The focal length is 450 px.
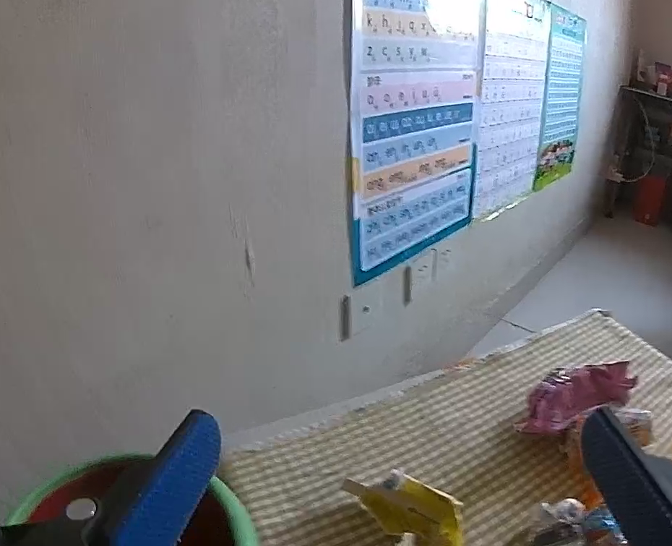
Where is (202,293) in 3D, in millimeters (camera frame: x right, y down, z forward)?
(-169, 25, 544)

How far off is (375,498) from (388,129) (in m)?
0.558

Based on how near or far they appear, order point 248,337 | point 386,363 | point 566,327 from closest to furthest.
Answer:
point 566,327 → point 248,337 → point 386,363

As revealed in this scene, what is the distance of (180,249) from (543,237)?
129.9 centimetres

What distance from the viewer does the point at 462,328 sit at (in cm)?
113.5

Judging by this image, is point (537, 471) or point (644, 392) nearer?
point (537, 471)

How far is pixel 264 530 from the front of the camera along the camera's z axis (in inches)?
12.54

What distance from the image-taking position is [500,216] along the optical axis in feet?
3.615

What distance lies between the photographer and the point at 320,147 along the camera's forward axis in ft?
1.986

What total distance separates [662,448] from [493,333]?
0.942 metres

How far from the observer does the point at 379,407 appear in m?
0.440

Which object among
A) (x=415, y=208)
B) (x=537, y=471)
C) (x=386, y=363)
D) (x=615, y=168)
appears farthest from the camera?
(x=615, y=168)

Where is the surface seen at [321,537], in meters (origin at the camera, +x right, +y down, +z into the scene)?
(-0.018, 0.209, 0.311)

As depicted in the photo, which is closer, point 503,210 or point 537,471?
point 537,471

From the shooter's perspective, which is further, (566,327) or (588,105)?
(588,105)

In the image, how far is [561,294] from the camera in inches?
56.60

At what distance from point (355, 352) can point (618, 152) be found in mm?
1999

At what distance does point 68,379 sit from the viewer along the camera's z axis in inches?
17.08

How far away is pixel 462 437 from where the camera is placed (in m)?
0.394

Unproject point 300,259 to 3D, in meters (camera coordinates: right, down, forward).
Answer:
(-0.051, -0.020, 0.650)

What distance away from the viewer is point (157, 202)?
0.462m

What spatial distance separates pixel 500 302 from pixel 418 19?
900mm

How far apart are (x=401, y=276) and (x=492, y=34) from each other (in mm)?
559
